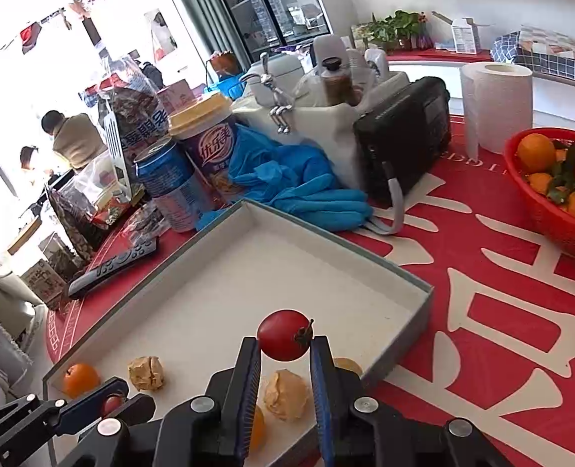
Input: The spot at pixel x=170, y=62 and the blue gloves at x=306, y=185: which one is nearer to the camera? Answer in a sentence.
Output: Comparing the spot at pixel x=170, y=62 with the blue gloves at x=306, y=185, the nearer to the camera is the blue gloves at x=306, y=185.
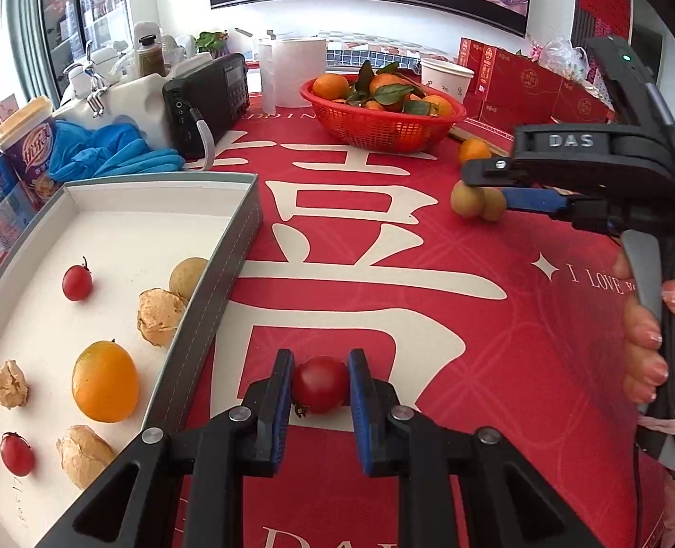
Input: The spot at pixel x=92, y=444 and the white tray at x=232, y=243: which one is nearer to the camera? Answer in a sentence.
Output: Comparing the spot at pixel x=92, y=444 with the white tray at x=232, y=243, the nearer to the camera is the spot at pixel x=92, y=444.
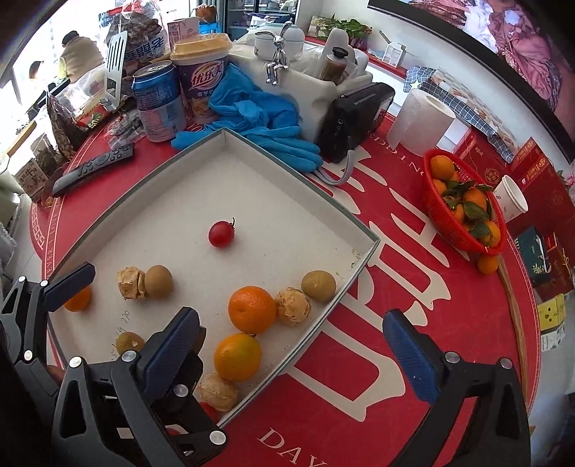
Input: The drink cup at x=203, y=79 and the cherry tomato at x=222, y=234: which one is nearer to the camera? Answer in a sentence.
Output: Comparing the drink cup at x=203, y=79 with the cherry tomato at x=222, y=234, the nearer to the camera is the cherry tomato.
